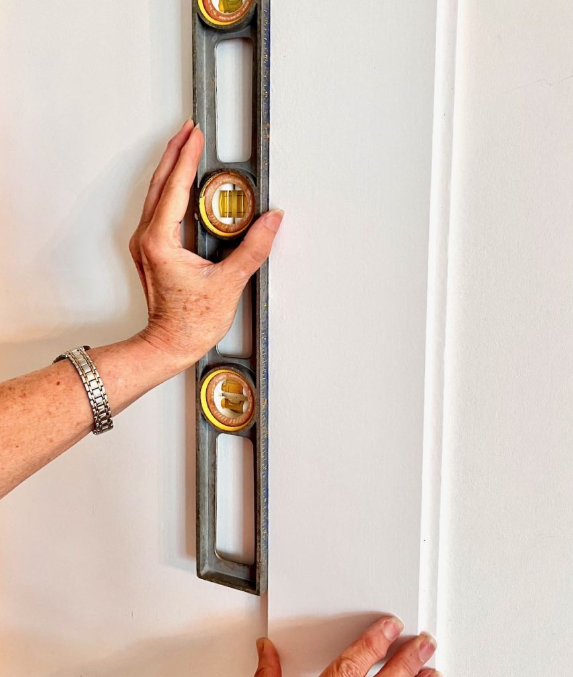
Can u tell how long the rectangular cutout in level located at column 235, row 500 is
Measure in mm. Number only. 100
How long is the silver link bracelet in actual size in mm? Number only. 62
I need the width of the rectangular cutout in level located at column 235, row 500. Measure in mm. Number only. 29
